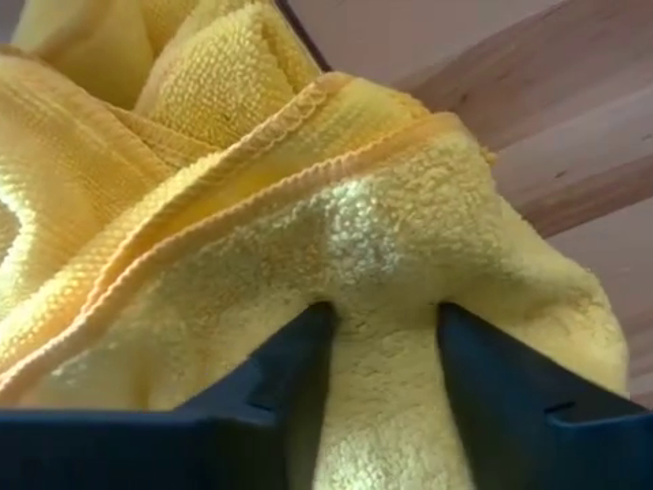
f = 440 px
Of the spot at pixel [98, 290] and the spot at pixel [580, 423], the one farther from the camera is the spot at pixel [98, 290].
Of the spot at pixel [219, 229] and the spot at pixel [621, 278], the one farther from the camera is the spot at pixel [621, 278].
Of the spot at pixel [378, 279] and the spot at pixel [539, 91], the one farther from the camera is the spot at pixel [539, 91].
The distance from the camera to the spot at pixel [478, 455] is 8.0 centimetres.
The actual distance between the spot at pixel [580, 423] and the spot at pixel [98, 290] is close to 9.3 centimetres.
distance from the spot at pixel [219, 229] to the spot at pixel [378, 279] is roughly 3.6 centimetres
